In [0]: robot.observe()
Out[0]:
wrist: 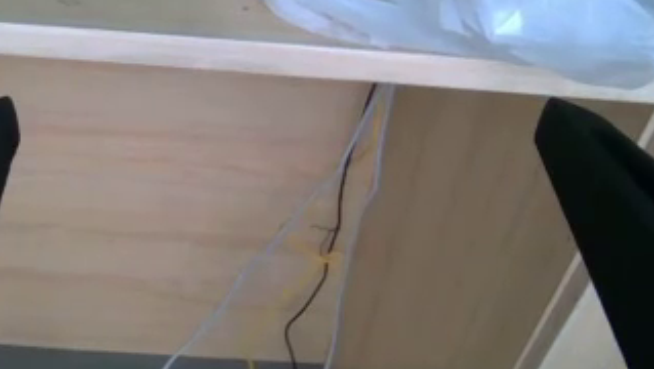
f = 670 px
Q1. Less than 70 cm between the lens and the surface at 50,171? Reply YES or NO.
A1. NO

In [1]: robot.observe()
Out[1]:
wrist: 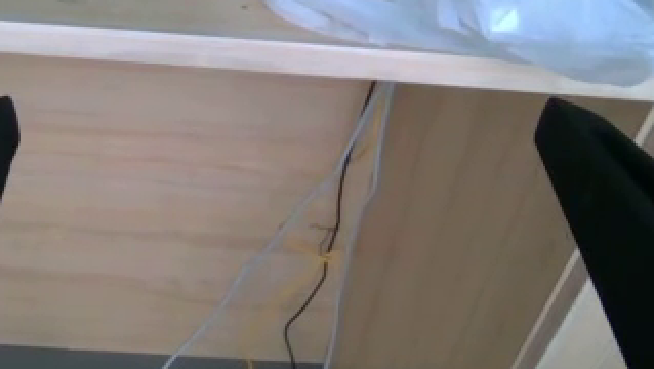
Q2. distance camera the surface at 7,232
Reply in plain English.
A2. The surface at 7,232 sits 104.7 cm from the camera.

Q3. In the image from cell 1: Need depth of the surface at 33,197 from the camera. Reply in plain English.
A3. The surface at 33,197 lies at roughly 100.0 cm from the camera.

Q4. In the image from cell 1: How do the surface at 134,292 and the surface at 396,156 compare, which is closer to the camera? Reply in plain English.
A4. Of the two, the surface at 134,292 and the surface at 396,156, the one nearest the camera is the surface at 396,156.

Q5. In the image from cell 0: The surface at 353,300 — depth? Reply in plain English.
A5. The surface at 353,300 sits 106.9 cm from the camera.

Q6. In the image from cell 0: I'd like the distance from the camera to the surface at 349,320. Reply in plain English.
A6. As far as I can tell, the surface at 349,320 is 109.6 cm from the camera.

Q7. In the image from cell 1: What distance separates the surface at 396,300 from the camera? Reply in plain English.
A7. The camera sees the surface at 396,300 at a depth of 86.3 cm.

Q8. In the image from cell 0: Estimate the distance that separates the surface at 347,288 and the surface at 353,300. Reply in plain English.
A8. A straight line from the surface at 347,288 to the surface at 353,300 would be 3.4 cm long.

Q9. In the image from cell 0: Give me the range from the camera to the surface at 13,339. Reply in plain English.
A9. Measured from the camera, the surface at 13,339 is 122.4 cm away.

